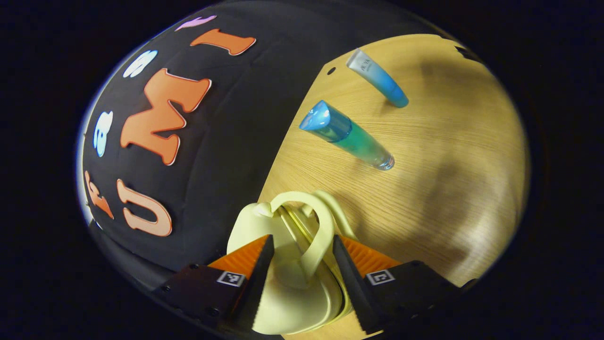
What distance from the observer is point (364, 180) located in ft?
0.854

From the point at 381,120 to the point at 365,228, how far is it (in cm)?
24.0

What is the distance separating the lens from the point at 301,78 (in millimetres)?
605

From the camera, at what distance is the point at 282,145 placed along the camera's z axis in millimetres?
674

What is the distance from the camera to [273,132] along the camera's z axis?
64.8 centimetres

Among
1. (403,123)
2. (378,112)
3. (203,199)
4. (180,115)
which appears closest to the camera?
(403,123)

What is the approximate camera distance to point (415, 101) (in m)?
0.194

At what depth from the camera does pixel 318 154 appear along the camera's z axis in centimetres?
42.1

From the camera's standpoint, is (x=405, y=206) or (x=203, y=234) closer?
(x=405, y=206)

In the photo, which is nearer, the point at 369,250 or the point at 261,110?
the point at 369,250

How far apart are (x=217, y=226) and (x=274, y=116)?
67.1 cm

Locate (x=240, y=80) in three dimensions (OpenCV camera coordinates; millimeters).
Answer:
(-255, -430, 479)

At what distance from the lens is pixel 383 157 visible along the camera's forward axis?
0.193 meters

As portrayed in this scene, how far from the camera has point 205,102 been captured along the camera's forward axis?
441 millimetres

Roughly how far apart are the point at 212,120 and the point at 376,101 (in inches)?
22.28

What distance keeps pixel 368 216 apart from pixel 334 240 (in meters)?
0.123

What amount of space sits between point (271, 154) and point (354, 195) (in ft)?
1.620

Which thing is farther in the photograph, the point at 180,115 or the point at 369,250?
the point at 180,115

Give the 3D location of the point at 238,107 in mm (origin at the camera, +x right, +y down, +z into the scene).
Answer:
(-261, -299, 525)

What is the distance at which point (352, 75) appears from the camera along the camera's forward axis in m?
0.405

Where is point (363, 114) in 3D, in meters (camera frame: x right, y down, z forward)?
(0.146, -0.155, 0.314)

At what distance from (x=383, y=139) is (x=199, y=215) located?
772 mm

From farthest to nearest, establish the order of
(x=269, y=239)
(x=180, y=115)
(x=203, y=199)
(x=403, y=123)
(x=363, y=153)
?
(x=203, y=199), (x=180, y=115), (x=403, y=123), (x=363, y=153), (x=269, y=239)
